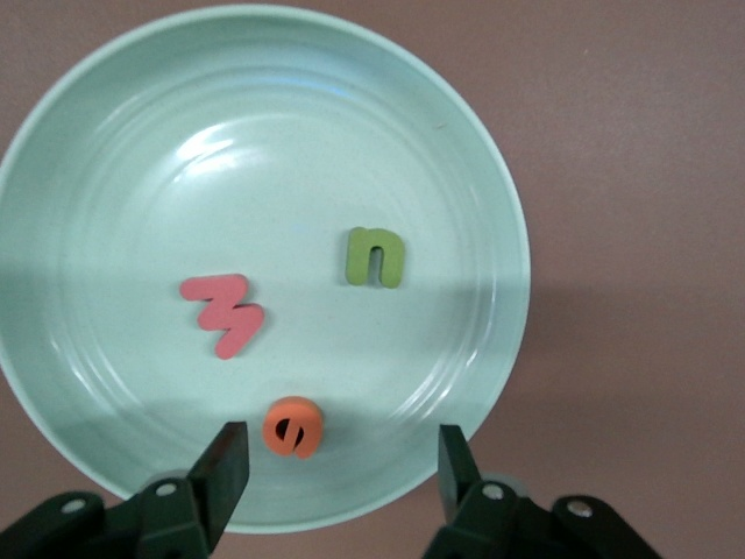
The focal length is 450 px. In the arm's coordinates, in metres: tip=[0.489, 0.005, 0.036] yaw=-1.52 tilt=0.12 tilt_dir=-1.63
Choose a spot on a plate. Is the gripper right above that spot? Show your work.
Plate: at (224, 142)
Going straight down, the gripper lands at: (340, 406)
Error right in the image ≈ -0.043 m
Error up in the image ≈ 0.111 m
Image right, in the arm's axes = (cos(yaw), sin(yaw)) = (cos(-1.52), sin(-1.52)) = (0.051, -0.999)
Image up, in the arm's axes = (-sin(yaw), cos(yaw)) = (0.999, 0.051)
Move = error right × image right + error up × image up = -0.043 × (0.051, -0.999) + 0.111 × (0.999, 0.051) = (0.109, 0.049) m
New position = tip + move = (0.489, 0.005) + (0.109, 0.049) = (0.598, 0.054) m
Distance to move = √(0.109² + 0.049²) = 0.120 m
Lined up (within 0.02 m)? 0.120 ≥ 0.02, so no
